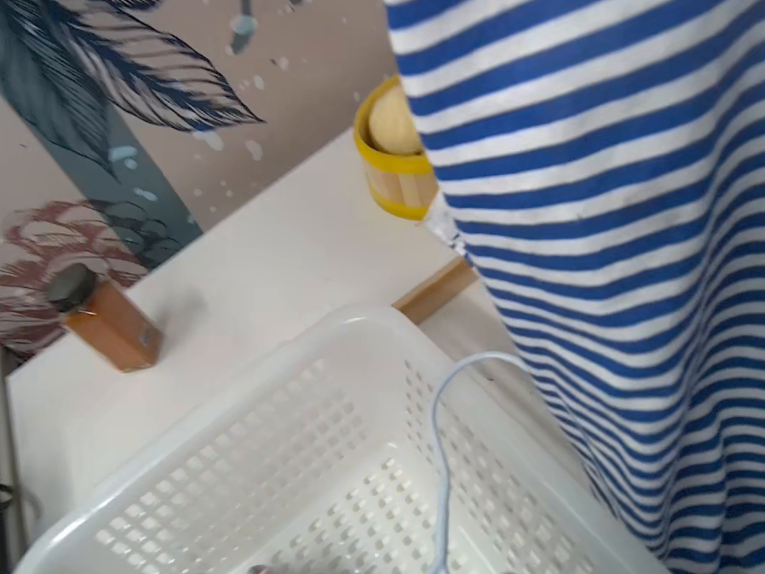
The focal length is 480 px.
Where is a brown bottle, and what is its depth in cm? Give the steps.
Position in the image: (104, 323)
Opposite edges: (85, 342), (124, 294)
Apparent span = √((124 - 85)² + (342 - 294)²) = 62 px
Real span ≈ 5.3 cm
Depth = focal length · real span / apparent span = 480 · 5.3 / 62 = 41.0 cm
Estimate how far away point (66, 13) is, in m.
0.47
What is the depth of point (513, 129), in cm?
11.2
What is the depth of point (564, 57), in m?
0.10
